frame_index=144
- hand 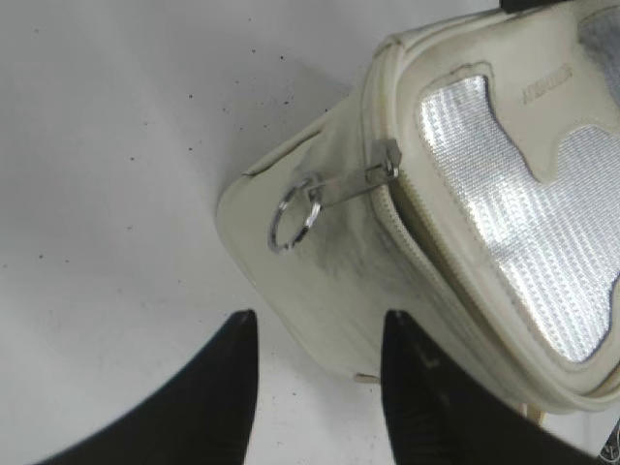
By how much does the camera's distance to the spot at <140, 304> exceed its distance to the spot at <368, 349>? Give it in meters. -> It's 0.032 metres farther away.
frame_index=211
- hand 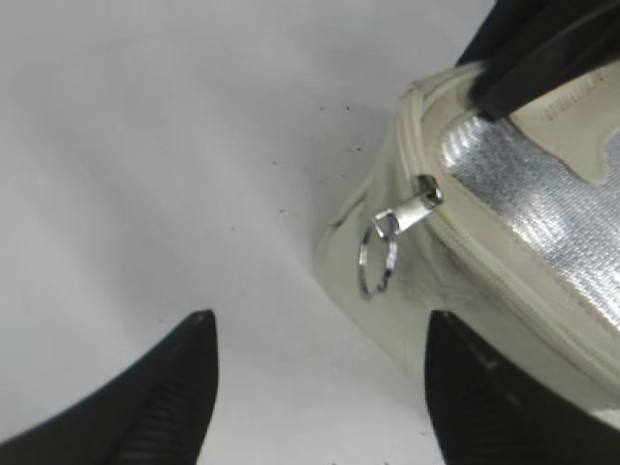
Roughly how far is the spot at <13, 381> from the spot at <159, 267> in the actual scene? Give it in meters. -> It comes to 0.082 metres.
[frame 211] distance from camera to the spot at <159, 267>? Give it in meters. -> Estimated at 0.259 metres.
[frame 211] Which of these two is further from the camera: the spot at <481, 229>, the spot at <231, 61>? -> I'd go with the spot at <231, 61>.
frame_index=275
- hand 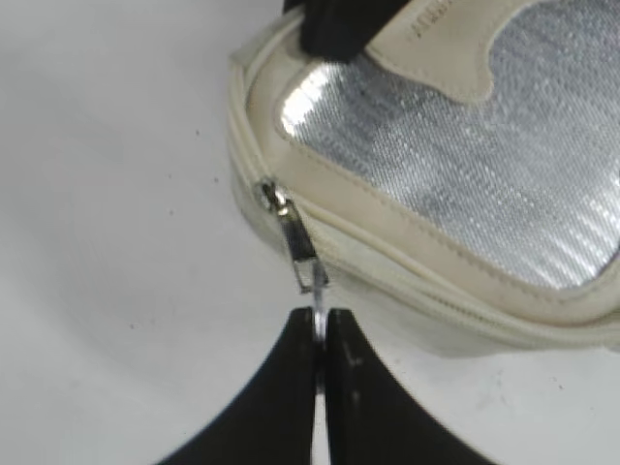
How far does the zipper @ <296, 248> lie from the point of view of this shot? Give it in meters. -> About 0.128 metres.
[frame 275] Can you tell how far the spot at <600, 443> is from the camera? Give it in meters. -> Estimated at 0.268 metres.
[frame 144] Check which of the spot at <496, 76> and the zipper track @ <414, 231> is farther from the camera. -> Farther: the spot at <496, 76>
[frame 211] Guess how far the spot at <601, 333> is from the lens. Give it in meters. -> It's roughly 0.150 metres from the lens.
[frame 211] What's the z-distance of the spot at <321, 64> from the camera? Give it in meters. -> Roughly 0.340 metres from the viewpoint.
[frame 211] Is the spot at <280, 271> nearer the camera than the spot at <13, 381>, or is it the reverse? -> Going with the spot at <13, 381>.
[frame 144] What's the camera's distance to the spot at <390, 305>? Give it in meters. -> The camera is 0.168 metres from the spot at <390, 305>.
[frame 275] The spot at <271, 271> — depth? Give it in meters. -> Estimated at 0.268 metres.
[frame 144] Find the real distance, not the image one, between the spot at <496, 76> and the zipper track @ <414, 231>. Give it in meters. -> That's roughly 0.075 metres.
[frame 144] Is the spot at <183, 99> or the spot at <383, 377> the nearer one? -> The spot at <383, 377> is nearer the lens.
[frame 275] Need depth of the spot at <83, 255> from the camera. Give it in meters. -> 0.259 metres, roughly.
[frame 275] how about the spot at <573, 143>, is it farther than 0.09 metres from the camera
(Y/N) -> Y
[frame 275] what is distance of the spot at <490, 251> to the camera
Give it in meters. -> Close to 0.136 metres.
